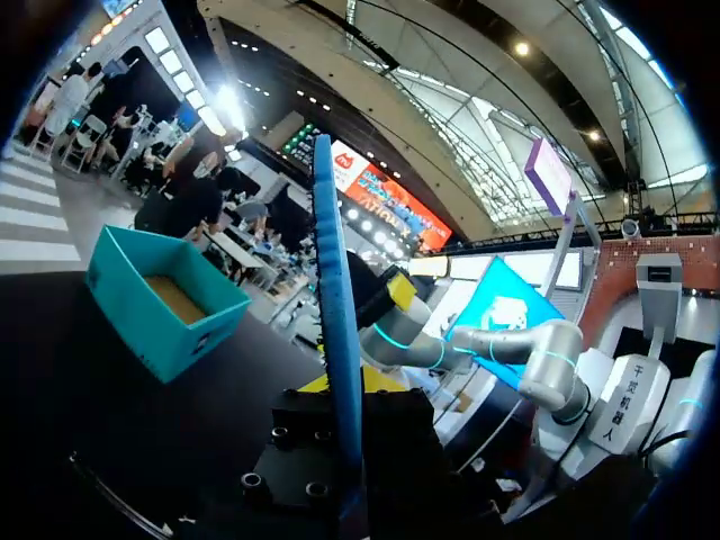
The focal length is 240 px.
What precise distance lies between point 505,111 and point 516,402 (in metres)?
4.511

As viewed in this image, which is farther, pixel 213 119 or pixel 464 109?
pixel 213 119

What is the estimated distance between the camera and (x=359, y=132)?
5439 millimetres

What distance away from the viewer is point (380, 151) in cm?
566.9

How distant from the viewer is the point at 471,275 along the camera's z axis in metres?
4.352

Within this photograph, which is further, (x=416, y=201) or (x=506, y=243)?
(x=416, y=201)

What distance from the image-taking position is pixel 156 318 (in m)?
0.276

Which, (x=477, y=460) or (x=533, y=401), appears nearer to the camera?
(x=533, y=401)

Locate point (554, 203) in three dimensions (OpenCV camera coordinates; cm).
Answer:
(179.2, -66.4, 154.9)

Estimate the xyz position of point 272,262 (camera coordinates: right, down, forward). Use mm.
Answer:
(-1346, -206, 3600)

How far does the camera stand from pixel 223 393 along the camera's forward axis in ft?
1.308

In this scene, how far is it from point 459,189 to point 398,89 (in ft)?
9.299

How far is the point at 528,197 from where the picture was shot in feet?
12.961

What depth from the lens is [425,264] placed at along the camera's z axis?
562.4 cm

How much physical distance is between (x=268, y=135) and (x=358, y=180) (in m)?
3.101

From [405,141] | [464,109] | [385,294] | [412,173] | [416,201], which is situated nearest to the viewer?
[385,294]

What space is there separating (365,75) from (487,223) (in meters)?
4.708

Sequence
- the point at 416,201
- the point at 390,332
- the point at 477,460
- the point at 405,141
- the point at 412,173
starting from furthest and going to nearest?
the point at 416,201, the point at 412,173, the point at 405,141, the point at 477,460, the point at 390,332

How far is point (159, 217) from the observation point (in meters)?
1.229

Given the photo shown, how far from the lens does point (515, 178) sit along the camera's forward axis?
4084 mm

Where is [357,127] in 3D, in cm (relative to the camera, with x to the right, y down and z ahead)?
(-2.0, -382.2, 530.3)

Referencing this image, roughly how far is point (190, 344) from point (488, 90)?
4.974 meters

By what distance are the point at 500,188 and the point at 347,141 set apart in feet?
14.272
